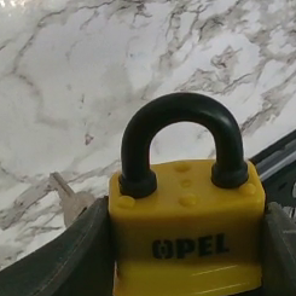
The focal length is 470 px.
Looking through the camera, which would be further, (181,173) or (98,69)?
(98,69)

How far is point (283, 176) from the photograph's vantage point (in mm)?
527

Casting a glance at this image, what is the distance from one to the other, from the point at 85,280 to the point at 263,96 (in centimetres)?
37.8

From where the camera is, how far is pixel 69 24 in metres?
0.29

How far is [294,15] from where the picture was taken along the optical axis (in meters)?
0.43

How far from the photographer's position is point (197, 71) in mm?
377

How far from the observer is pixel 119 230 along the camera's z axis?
5.10 inches

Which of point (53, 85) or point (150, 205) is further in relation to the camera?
point (53, 85)

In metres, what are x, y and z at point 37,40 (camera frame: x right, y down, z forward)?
(-0.063, -0.061, 0.281)

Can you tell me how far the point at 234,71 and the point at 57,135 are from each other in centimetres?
17.0

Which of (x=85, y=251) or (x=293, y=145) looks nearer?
(x=85, y=251)

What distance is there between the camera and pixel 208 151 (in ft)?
1.41

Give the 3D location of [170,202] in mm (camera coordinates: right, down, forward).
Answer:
(6, 15, 130)

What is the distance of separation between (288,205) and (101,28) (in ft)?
1.18

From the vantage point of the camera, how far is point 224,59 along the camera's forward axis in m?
0.39

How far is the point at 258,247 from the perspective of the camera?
132mm

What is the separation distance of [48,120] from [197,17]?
0.439 ft
